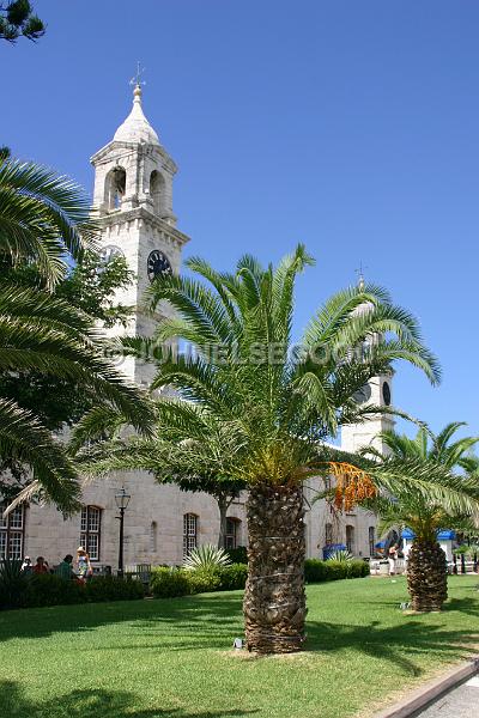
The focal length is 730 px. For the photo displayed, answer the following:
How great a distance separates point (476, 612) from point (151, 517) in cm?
2035

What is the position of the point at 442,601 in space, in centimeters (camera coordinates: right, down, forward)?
(456, 544, 1642)

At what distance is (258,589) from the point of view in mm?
10305

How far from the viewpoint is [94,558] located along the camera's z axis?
3105 cm

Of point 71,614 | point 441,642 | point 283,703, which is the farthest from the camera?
point 71,614

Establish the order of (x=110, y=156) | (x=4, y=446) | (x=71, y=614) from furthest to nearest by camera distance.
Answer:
(x=110, y=156) → (x=71, y=614) → (x=4, y=446)

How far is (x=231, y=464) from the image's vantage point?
1097 centimetres

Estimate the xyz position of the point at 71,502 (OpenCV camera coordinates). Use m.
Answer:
(-2.13, 1.82, 9.28)

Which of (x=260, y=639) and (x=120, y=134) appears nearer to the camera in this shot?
(x=260, y=639)

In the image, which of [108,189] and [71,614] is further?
[108,189]

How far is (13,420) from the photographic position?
29.0ft

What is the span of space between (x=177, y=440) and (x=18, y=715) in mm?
5509

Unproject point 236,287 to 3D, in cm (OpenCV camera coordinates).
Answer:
(-5, -111, 1137)

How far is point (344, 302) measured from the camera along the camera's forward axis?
1118 centimetres

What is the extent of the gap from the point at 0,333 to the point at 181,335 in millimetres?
3926

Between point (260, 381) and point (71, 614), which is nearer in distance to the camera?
point (260, 381)

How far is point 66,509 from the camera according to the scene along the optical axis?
30.8 feet

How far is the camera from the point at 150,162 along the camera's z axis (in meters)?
39.7

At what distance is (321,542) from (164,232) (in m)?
22.7

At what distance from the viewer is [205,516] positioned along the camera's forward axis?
38.3m

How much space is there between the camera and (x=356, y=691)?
790 centimetres

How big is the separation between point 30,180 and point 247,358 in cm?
403

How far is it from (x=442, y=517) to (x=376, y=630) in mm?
4536
